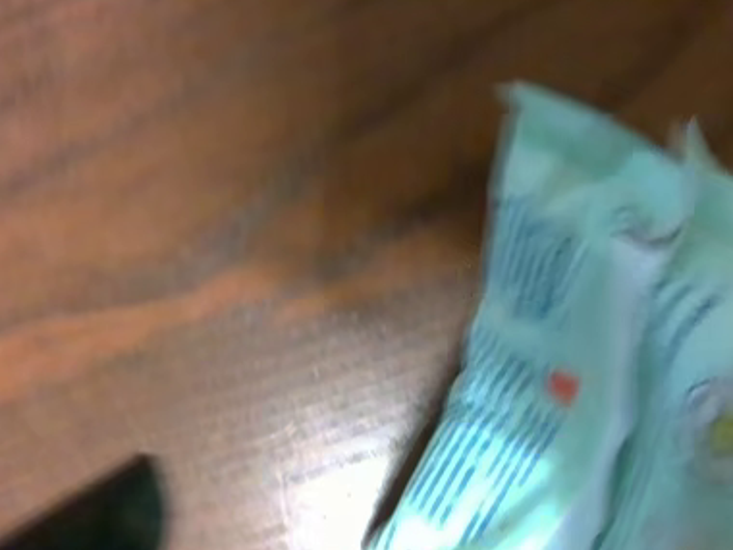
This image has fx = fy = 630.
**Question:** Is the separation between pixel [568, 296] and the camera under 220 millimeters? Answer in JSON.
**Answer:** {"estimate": true}

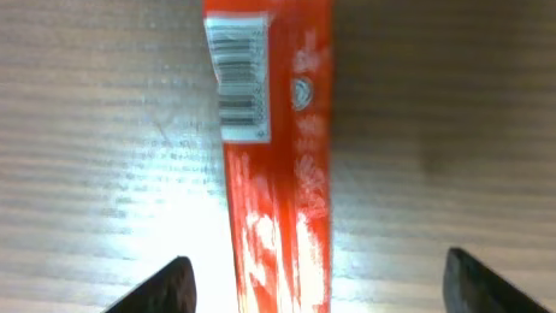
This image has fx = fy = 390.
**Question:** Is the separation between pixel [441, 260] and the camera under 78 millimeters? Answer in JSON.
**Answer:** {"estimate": false}

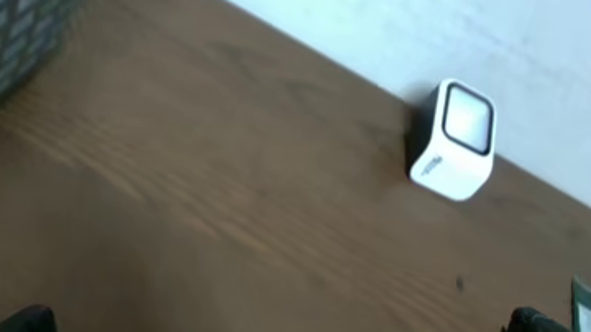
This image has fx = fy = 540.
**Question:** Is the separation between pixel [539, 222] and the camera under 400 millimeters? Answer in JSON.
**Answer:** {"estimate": false}

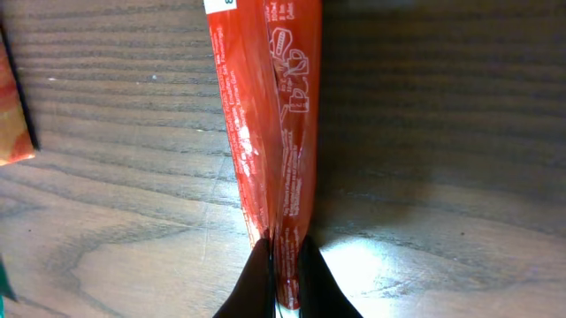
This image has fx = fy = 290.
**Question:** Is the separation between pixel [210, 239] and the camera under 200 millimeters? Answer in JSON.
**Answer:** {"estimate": true}

